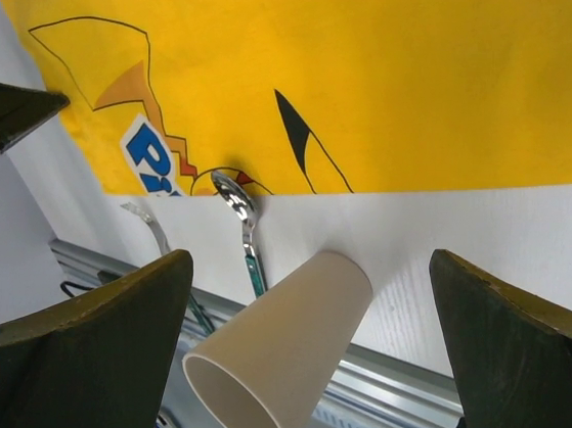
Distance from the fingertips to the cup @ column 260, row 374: 0.107 m.
